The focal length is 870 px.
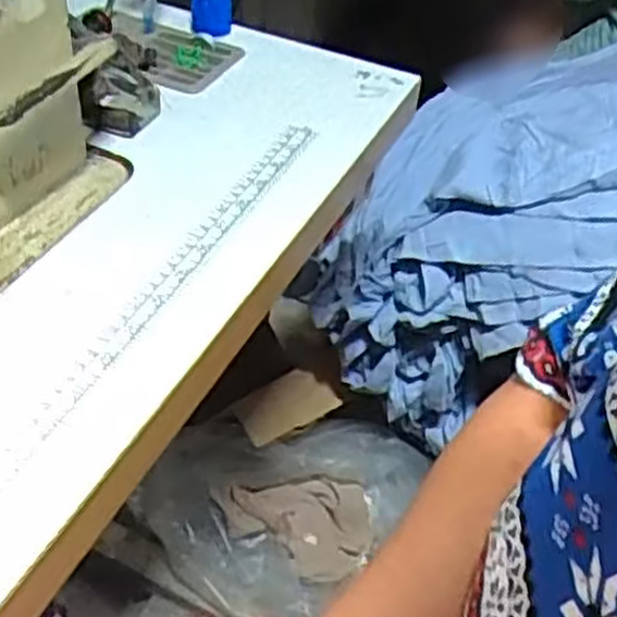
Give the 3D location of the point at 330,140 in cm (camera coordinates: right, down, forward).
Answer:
(1.5, -11.8, 60.8)

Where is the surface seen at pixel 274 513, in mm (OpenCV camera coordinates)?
(-43, 256, 1090)

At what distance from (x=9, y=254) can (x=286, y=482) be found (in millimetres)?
685

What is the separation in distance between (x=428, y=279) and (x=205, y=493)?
422 millimetres

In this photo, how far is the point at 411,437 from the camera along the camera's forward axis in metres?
1.139

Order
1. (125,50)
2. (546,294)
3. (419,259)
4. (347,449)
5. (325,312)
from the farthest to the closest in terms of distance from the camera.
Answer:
(347,449)
(325,312)
(419,259)
(546,294)
(125,50)

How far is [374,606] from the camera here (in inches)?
11.88

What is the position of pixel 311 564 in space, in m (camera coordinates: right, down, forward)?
(0.004, 0.311, 1.062)

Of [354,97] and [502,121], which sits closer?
[354,97]

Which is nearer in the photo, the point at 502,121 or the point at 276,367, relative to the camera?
the point at 502,121

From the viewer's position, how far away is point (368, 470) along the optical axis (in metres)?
1.115

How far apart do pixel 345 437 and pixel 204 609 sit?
28.0 cm

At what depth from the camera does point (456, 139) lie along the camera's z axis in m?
0.907

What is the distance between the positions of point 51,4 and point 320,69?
0.241 meters

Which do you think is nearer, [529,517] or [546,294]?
[529,517]

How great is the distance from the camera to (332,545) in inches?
42.55

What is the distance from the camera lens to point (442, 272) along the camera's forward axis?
0.877 m

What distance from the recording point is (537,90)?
90.8 cm

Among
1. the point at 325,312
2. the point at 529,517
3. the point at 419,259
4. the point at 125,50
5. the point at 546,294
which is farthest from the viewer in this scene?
the point at 325,312

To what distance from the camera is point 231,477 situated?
1112mm

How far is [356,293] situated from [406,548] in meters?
0.637

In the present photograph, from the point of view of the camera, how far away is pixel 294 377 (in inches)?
45.58

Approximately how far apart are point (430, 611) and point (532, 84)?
2.423 feet
